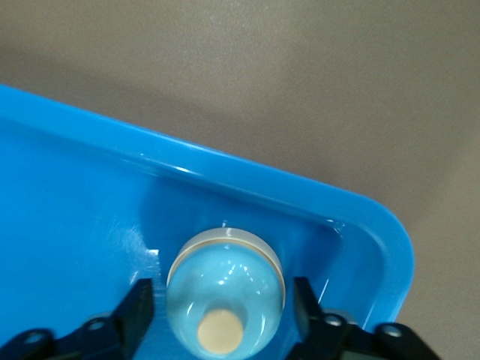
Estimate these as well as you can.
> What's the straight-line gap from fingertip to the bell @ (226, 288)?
~4 centimetres
